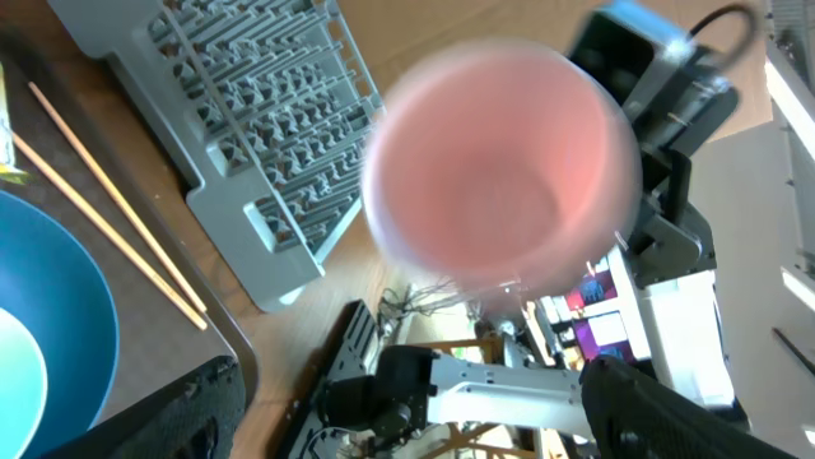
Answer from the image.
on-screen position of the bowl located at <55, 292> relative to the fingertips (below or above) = above
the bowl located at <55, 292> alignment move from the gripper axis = left by 24.7 cm and down by 9.2 cm
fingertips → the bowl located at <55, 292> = 31.1 cm
